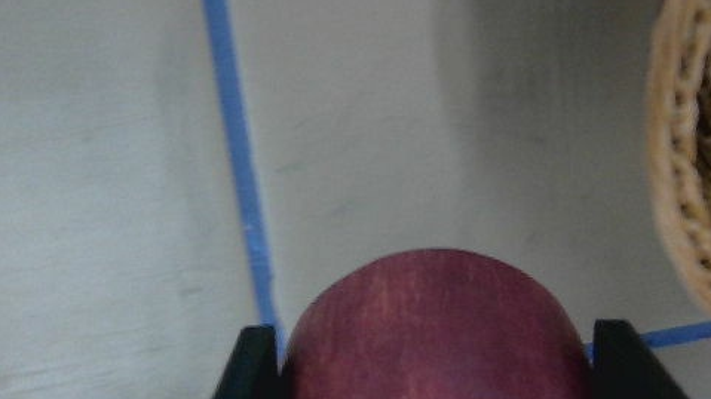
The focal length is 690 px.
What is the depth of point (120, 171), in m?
0.29
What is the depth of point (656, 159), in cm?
24.0
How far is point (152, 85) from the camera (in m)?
0.28
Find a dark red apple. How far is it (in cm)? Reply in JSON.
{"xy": [435, 355], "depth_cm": 12.8}
